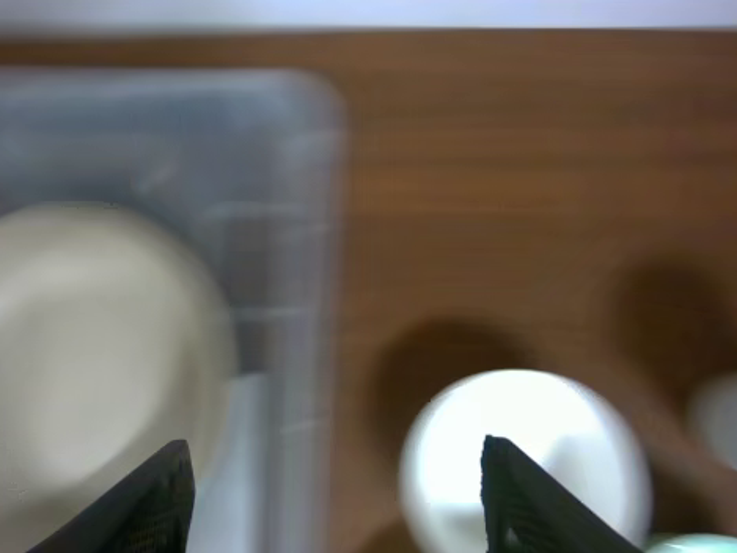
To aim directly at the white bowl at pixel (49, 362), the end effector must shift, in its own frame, down.
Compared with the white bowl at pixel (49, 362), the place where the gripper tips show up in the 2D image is lower.
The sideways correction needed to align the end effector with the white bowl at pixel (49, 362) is 17.3cm left.
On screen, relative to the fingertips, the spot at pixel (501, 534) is lower.
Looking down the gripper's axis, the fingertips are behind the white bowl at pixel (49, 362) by 19.3cm.
